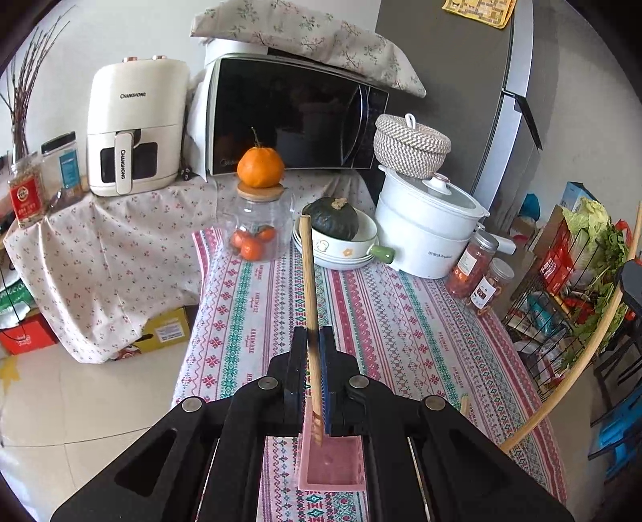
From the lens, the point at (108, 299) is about 42.7 cm away.
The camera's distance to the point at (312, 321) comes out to 12.3 cm.
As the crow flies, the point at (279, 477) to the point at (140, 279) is 53.2 cm.
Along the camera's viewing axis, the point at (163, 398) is 47.0 cm out.
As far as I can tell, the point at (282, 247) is 49.3 cm from the camera.
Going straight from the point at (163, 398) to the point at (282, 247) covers 48.1 cm.
